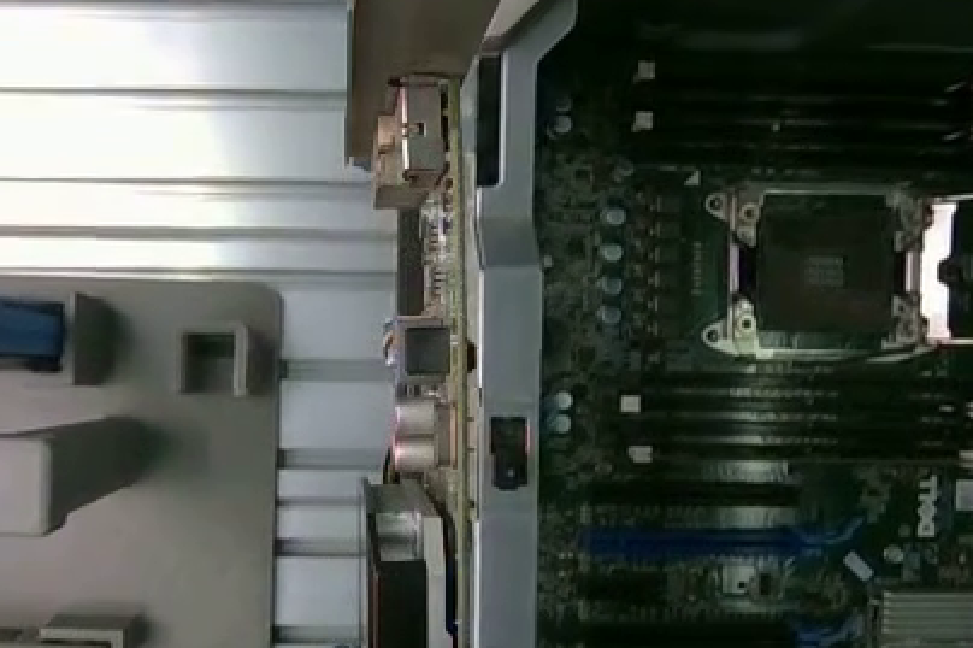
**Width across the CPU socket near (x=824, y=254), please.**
8.2 cm

